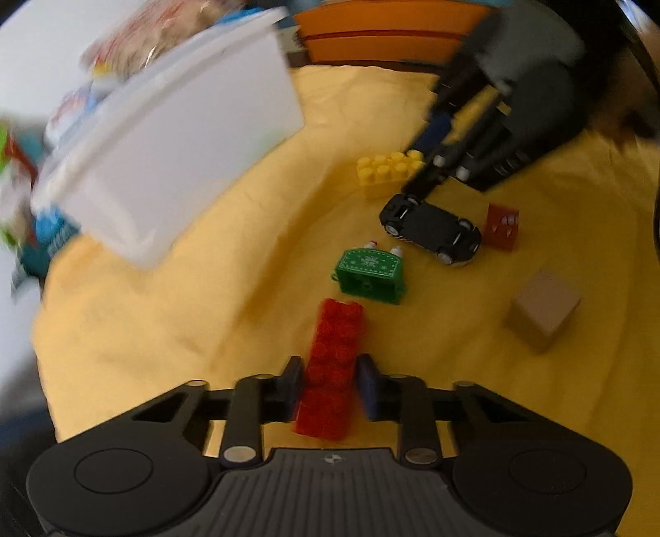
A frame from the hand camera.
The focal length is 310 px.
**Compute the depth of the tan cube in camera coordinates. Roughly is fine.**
11 centimetres

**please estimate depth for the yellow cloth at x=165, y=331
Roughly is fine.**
20 centimetres

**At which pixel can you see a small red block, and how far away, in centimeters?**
x=501, y=227, 15 centimetres

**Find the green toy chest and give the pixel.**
x=369, y=275

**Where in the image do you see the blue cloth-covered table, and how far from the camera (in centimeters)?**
not found

